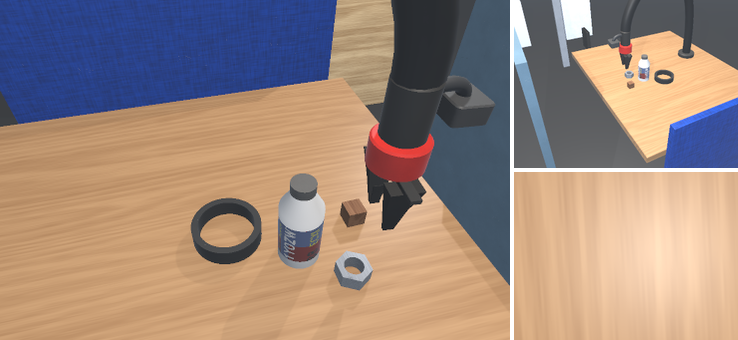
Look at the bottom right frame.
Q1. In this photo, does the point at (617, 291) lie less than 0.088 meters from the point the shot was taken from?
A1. No

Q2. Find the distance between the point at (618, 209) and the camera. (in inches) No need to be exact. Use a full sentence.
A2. Relative to the camera, the point at (618, 209) sits at a depth of 8 inches.

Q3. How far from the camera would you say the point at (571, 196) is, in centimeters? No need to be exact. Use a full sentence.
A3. The camera is separated from the point at (571, 196) by 20 centimeters.

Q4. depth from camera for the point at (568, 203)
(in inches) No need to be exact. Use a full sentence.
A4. The range from the camera to the point at (568, 203) is 8 inches.

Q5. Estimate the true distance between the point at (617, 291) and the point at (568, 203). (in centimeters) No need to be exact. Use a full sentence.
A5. The direct distance between the point at (617, 291) and the point at (568, 203) works out to 6 centimeters.

